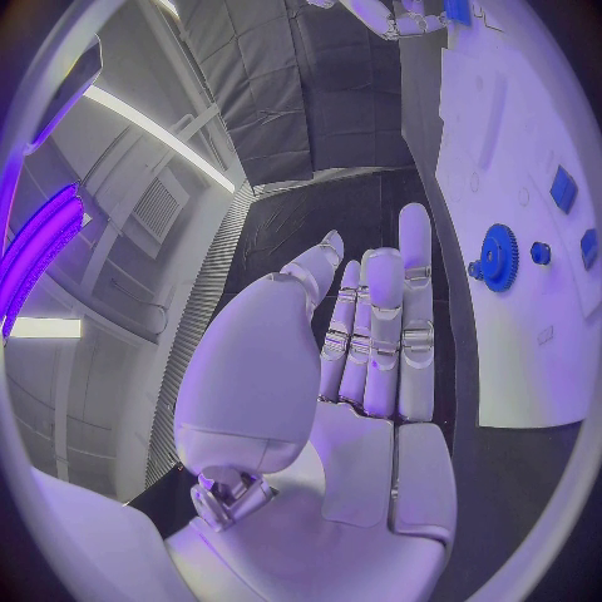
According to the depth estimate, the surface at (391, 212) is 31.6 inches from the camera.
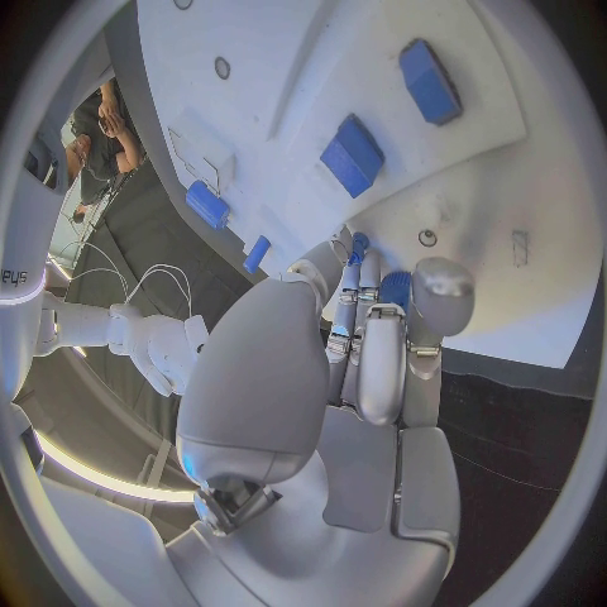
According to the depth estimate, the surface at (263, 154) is 4.1 inches from the camera.
